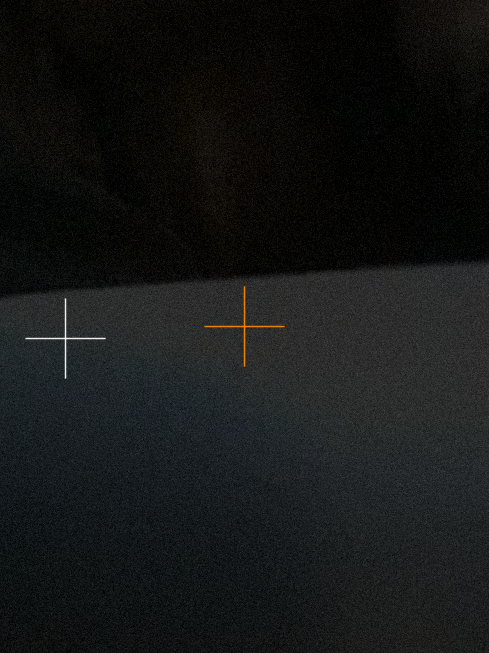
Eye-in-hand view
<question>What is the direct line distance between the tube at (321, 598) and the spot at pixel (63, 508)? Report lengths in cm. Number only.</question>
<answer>1.9</answer>
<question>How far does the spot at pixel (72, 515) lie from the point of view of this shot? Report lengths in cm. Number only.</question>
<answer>6.1</answer>
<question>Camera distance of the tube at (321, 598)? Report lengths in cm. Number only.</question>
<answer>5.2</answer>
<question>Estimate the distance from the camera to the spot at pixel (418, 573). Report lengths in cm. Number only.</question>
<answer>5.0</answer>
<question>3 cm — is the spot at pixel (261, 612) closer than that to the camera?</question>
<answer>No.</answer>
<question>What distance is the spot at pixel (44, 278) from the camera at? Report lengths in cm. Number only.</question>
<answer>7.7</answer>
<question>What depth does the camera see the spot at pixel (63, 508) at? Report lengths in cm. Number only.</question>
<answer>6.1</answer>
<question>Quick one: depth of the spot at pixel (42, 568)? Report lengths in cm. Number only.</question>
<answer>6.1</answer>
